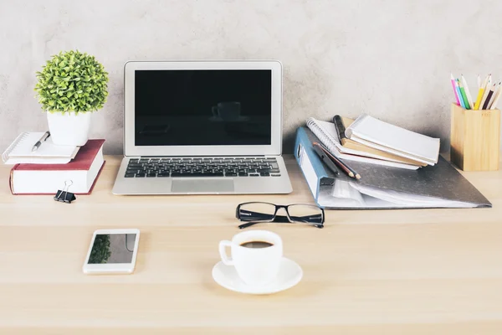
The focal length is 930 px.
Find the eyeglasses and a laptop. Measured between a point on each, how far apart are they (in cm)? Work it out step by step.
Eyeglasses: at (272, 216), depth ≈ 147.1 cm
Laptop: at (202, 128), depth ≈ 171.0 cm
Difference across the image ≈ 19.2 cm
Depth difference = 171.0 − 147.1 = 23.9 cm
Straight-line distance = √(difference across the image² + depth difference²) = √(19.2² + 23.9²) = 30.7 cm
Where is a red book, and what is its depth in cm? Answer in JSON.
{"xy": [60, 173], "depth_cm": 157.1}
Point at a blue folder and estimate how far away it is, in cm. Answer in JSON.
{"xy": [383, 182], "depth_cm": 152.8}
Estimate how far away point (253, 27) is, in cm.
174.4
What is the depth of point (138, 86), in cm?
170.0
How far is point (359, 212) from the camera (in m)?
1.505
